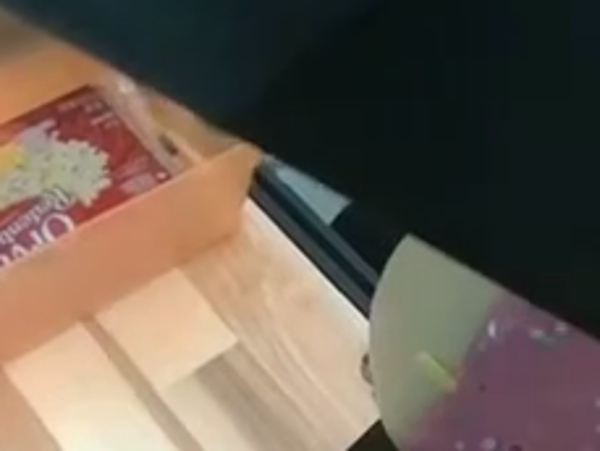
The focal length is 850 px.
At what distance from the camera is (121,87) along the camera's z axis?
47.5 centimetres

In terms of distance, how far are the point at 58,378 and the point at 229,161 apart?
0.394ft

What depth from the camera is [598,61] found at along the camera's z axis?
0.047 meters

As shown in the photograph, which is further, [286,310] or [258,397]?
[286,310]

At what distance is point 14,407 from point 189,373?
7.3 centimetres

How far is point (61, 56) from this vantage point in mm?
487

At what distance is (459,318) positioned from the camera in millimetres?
73

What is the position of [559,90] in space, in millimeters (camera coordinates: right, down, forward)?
(15, -8, 48)

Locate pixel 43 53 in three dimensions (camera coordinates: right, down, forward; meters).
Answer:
(-0.136, -0.092, 0.487)

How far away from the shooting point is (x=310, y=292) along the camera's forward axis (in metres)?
0.414

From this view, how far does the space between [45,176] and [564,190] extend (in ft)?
1.326

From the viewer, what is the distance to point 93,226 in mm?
354

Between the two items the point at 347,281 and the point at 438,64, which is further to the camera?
the point at 347,281

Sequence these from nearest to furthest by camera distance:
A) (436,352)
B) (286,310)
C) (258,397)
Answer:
(436,352)
(258,397)
(286,310)

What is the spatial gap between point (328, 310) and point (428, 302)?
33.4 cm

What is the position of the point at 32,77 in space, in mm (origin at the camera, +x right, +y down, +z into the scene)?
(-139, -77, 477)

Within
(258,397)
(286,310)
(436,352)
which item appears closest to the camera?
(436,352)

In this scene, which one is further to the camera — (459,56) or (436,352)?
(436,352)

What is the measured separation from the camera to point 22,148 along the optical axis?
1.447 ft

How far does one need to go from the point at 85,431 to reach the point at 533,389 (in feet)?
1.059

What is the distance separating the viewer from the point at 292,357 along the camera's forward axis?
1.281 ft

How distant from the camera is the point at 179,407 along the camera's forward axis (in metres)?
0.373

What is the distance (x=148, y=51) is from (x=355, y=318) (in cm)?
36.5
